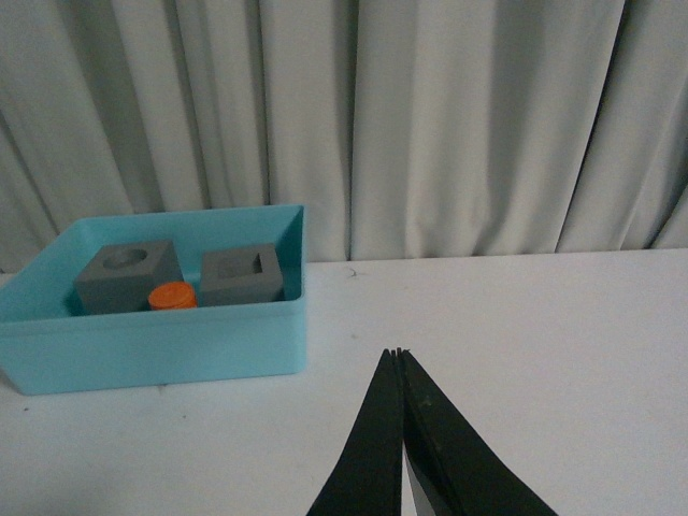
How far left or right should I steer the arm to line up with the blue box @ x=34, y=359, in inches?
Left: 12.3 inches
Looking down the gripper's axis, how far ahead of the tips is the blue box, in inches?
9.2 inches
As seen by the hand camera, should the hand move up or down to line up on the blue box?
Down
